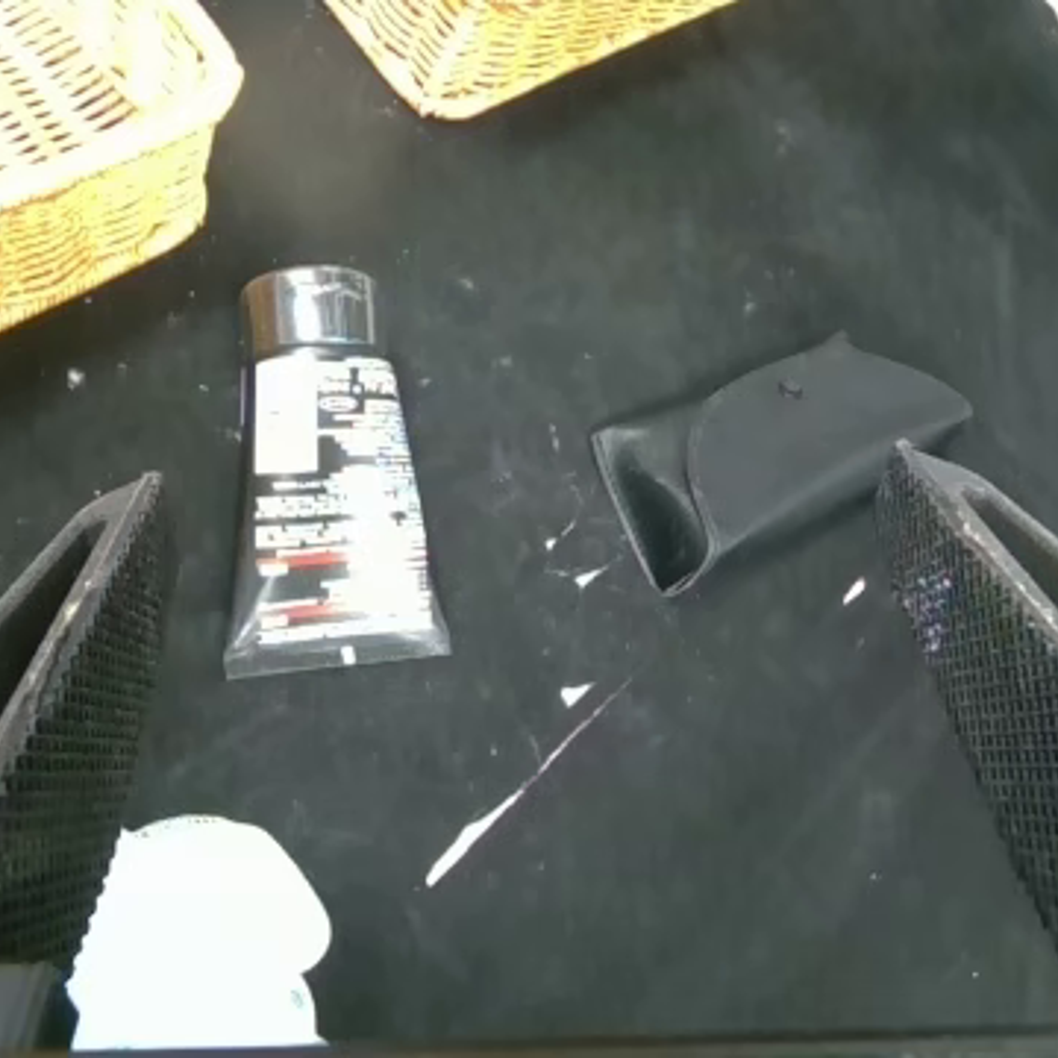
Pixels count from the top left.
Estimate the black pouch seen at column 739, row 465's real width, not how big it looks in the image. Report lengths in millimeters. 63 mm
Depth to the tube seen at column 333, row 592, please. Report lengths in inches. 12.1 in
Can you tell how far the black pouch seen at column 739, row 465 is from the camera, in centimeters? 37.5 cm
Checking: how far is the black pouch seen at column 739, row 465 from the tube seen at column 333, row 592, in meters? 0.172 m
